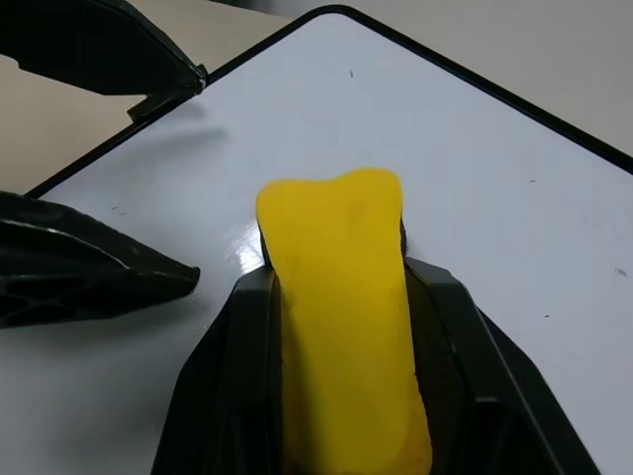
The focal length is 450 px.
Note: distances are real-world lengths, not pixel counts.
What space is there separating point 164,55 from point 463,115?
0.087 m

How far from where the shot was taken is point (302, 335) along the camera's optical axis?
0.297 ft

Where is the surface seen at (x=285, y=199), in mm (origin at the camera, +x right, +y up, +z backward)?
(-7, 9, -107)

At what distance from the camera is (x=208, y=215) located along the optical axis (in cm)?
12.8

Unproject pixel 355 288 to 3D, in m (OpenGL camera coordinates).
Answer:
(0.008, -0.011, -0.094)

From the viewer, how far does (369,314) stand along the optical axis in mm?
91

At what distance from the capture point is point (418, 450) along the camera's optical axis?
0.080 metres

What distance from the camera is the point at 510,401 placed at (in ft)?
0.207

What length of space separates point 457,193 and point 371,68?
0.056m

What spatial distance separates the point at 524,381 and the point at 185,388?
50 mm

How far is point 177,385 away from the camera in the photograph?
67mm

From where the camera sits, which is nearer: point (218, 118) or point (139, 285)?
point (139, 285)

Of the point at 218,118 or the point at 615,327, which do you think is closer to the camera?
the point at 615,327

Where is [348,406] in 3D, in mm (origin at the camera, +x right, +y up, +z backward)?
(6, -31, -83)

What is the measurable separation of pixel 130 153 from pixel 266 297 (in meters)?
0.088

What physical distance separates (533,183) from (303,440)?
8.5 centimetres

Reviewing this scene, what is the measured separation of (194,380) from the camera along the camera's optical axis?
2.66 inches

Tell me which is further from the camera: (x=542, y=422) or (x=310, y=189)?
(x=310, y=189)

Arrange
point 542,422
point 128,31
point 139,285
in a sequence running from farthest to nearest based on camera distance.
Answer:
point 128,31
point 139,285
point 542,422

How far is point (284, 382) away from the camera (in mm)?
88

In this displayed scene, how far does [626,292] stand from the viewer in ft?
0.339

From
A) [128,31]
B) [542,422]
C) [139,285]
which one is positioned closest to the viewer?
[542,422]

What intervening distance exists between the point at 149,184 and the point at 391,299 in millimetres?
85
